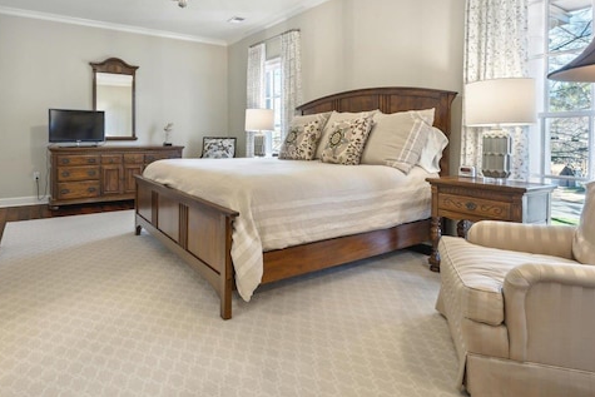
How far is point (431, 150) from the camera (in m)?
3.238
